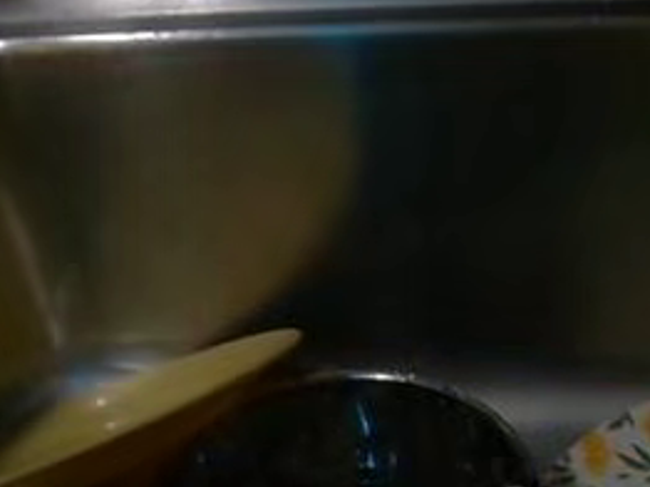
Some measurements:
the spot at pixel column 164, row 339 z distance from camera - 49.0 cm
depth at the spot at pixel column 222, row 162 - 43.7 cm
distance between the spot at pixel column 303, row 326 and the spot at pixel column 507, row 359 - 9.6 cm
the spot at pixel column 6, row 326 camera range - 47.7 cm
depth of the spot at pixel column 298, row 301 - 46.7 cm
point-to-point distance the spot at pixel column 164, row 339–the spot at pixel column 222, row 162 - 10.2 cm
